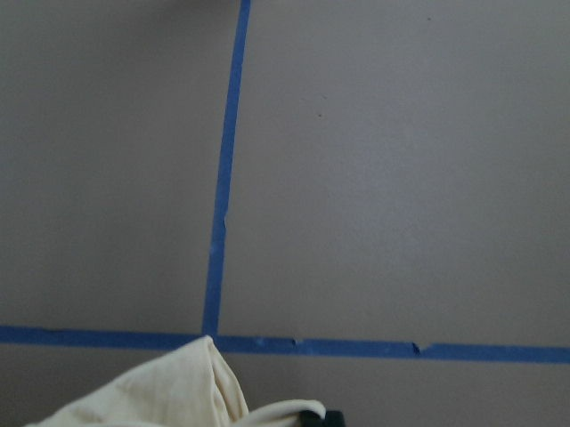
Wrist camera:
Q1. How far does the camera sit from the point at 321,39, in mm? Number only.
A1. 391

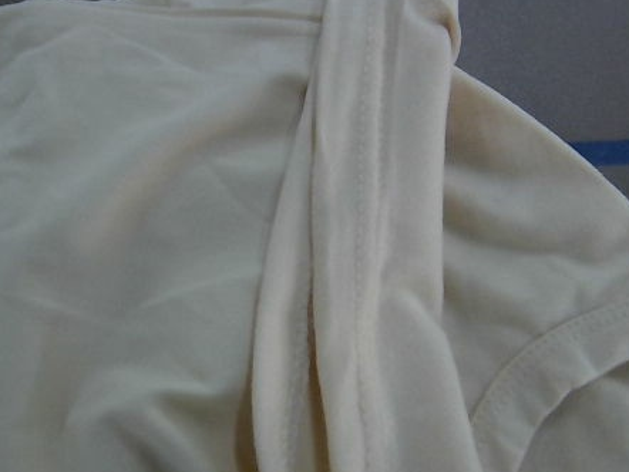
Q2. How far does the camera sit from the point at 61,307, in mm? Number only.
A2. 193

